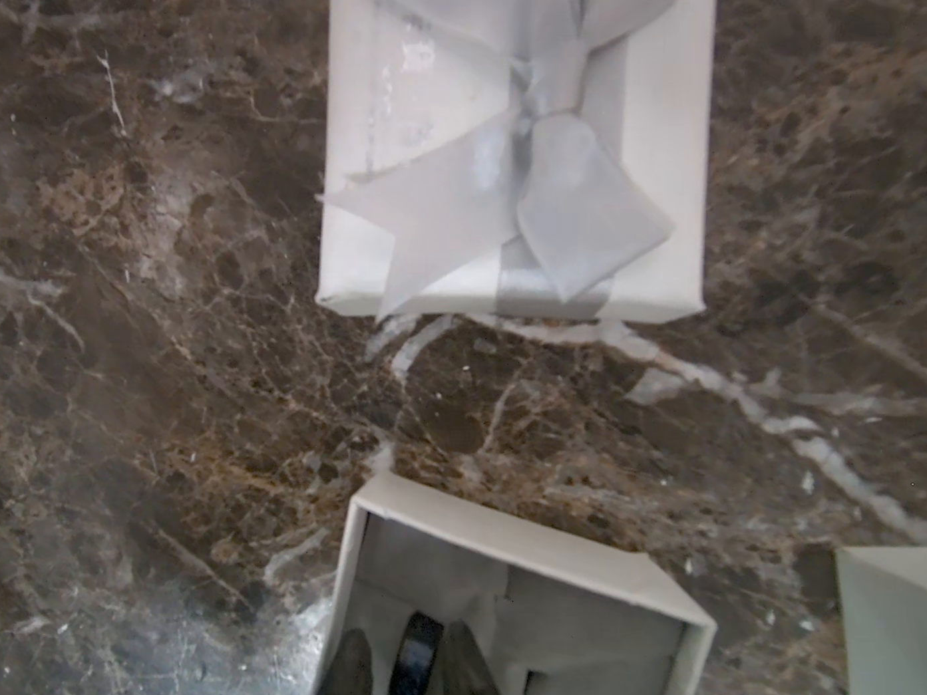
on the wrist cam picture how far up or down is the box at (409, 90) from where the fingers aim
Use cm. Use a full sentence.
From the hand camera's perspective, the box at (409, 90) is offset from the gripper centerline by 9.8 cm up.
Tell me whether the jaws would still fall short of the box at (409, 90) once pushed 2.2 cm along their axis. Yes or no?
Yes.
